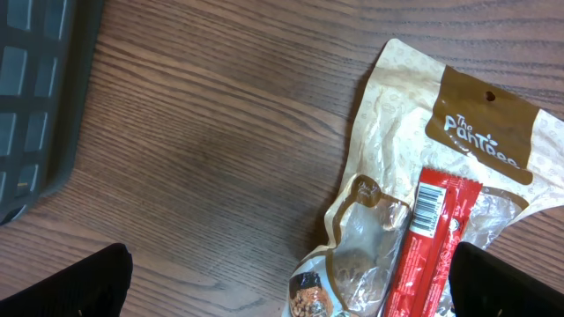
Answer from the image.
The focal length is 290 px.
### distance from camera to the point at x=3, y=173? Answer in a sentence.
The camera sees the point at x=3, y=173 at a depth of 16.9 cm.

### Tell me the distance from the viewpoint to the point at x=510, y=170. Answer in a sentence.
The range from the camera to the point at x=510, y=170 is 18.1 cm.

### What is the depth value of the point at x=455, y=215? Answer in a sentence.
The photo places the point at x=455, y=215 at a depth of 18.0 cm.

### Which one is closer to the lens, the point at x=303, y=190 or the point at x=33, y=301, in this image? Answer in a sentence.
Of the point at x=303, y=190 and the point at x=33, y=301, the lower depth value goes to the point at x=33, y=301.

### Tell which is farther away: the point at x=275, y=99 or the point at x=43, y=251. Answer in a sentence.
Given the point at x=275, y=99 and the point at x=43, y=251, the farther one from the lens is the point at x=43, y=251.

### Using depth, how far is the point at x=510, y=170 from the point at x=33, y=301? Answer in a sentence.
Measured point to point, the point at x=510, y=170 and the point at x=33, y=301 are 23.4 cm apart.

